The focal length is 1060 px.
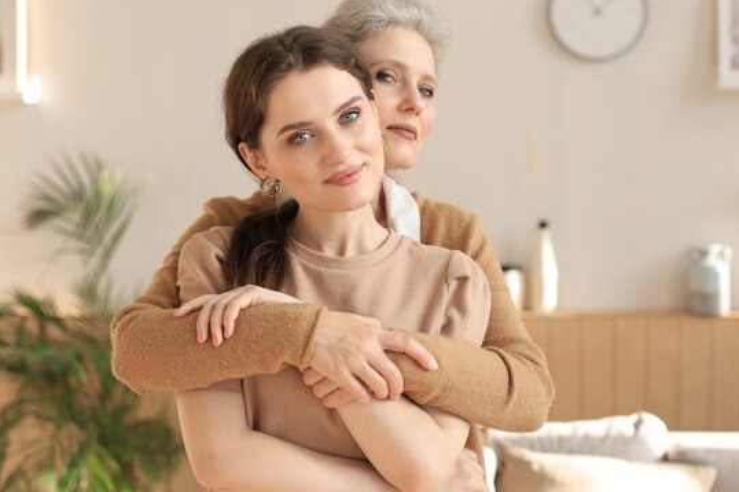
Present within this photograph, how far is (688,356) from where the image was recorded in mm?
3914

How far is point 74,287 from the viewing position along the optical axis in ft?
13.8

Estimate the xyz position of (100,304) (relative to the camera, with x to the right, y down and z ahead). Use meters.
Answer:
(-1.05, 0.23, 4.15)

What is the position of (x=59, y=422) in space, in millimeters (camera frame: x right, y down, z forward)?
(-1132, 645, 3862)

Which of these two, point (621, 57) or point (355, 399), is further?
point (621, 57)

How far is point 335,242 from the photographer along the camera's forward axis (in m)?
1.54

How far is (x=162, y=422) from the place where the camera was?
13.2ft

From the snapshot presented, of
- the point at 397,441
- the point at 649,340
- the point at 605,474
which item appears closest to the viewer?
the point at 397,441

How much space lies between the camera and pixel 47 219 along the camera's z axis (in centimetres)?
426

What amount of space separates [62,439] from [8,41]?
5.23 ft

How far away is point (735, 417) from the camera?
3937 millimetres

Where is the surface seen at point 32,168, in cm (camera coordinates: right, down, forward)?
(-137, -32, 432)

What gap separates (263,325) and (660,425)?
6.98 feet

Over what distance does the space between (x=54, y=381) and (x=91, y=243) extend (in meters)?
0.56

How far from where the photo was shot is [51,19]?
4.28m

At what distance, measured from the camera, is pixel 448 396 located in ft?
4.57

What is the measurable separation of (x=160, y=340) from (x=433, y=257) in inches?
15.8

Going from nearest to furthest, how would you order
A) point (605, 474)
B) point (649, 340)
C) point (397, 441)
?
point (397, 441)
point (605, 474)
point (649, 340)

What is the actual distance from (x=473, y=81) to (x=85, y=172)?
1586 mm

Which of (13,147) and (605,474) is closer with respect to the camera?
(605,474)

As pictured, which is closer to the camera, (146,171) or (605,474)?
(605,474)

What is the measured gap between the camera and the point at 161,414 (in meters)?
4.09

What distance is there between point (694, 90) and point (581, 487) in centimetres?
179
